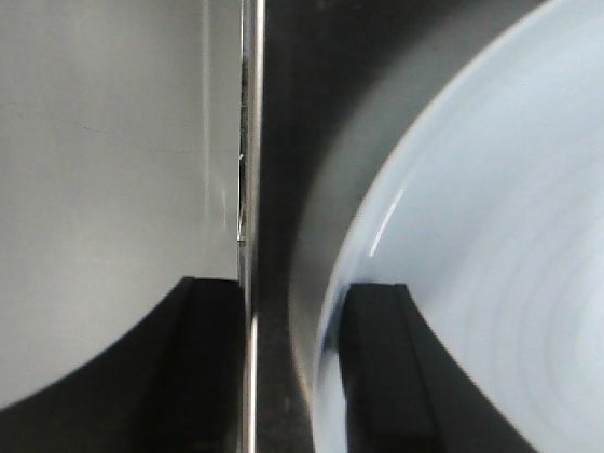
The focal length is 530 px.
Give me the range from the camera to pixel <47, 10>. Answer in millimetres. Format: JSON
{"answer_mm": 801}
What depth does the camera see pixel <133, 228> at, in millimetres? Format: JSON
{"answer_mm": 905}
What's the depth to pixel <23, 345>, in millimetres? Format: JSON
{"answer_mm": 927}
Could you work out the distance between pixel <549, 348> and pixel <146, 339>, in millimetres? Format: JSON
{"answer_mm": 122}
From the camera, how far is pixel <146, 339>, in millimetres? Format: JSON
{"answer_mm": 90}
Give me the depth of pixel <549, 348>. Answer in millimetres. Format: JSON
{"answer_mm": 161}
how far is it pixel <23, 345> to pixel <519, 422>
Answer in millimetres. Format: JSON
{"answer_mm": 956}
